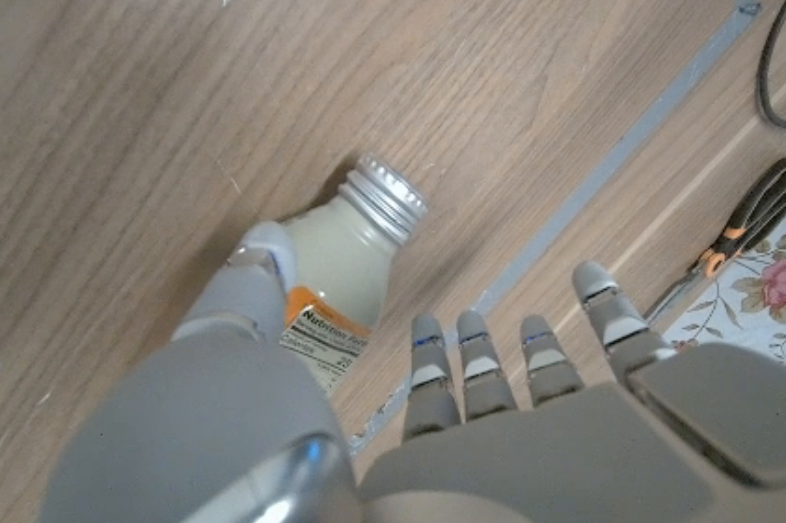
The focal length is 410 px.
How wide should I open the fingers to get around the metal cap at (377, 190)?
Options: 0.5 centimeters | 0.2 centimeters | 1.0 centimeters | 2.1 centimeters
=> 2.1 centimeters
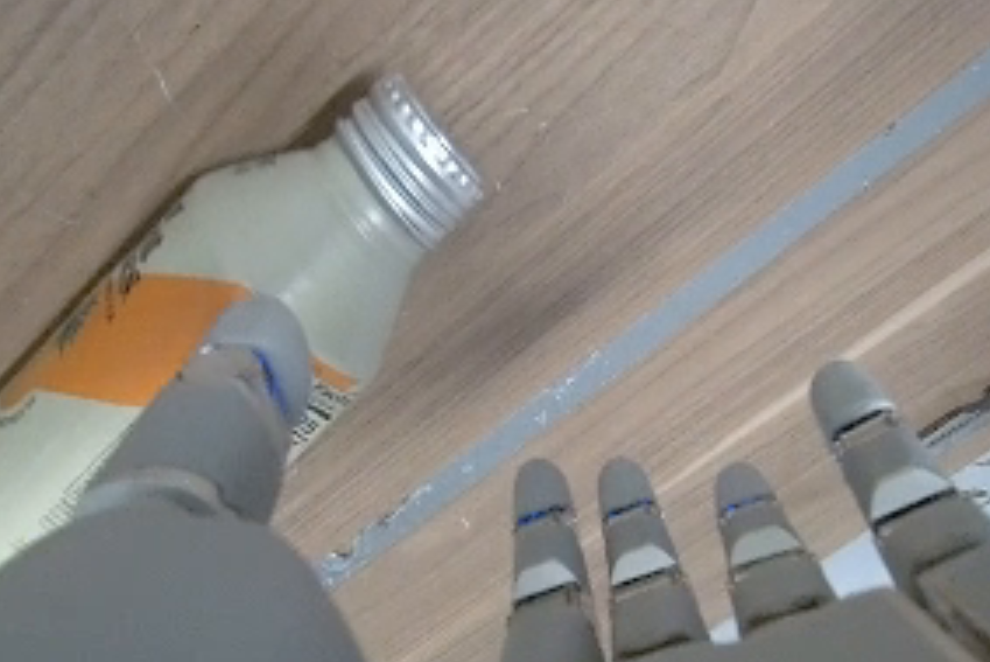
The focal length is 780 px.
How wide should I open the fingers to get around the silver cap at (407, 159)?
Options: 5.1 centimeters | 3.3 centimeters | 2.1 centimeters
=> 2.1 centimeters
